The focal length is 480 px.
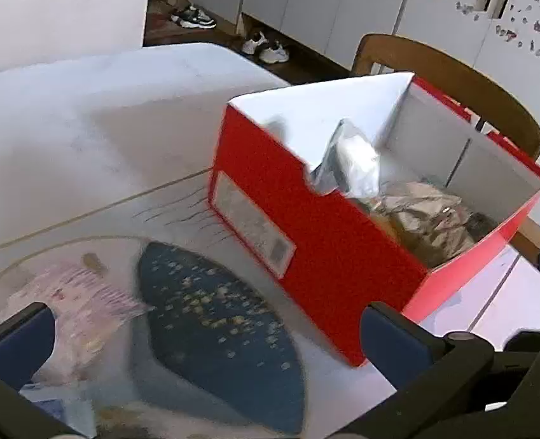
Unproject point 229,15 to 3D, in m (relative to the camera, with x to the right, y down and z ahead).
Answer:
(-0.225, -1.256, 2.747)

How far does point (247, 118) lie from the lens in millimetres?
359

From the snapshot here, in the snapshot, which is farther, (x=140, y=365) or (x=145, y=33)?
(x=145, y=33)

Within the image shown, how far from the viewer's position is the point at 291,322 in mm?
365

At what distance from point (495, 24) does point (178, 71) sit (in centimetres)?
163.9

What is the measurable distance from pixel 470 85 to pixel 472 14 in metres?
1.13

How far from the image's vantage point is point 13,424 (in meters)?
0.06

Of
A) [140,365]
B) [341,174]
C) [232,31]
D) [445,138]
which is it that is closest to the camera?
[140,365]

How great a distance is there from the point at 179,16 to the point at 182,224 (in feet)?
8.85

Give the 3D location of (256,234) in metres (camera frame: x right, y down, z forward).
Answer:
(-0.012, 0.012, 0.395)

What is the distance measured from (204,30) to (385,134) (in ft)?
8.25

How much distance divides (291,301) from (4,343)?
0.963 ft

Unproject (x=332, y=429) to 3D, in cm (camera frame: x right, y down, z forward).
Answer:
(4.6, 14.4, 30.3)

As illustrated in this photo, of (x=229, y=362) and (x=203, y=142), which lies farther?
(x=203, y=142)

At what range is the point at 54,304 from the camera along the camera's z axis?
26.4 centimetres

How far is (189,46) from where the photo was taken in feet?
2.30

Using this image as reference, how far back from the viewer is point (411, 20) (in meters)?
1.97

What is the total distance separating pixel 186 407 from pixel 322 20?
234.2 centimetres

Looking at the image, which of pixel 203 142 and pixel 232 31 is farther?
pixel 232 31

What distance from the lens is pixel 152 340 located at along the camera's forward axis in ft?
1.05

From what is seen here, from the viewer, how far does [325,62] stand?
8.403ft

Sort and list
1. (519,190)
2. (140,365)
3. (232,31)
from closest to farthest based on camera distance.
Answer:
(140,365) < (519,190) < (232,31)

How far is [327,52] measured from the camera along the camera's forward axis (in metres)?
2.36
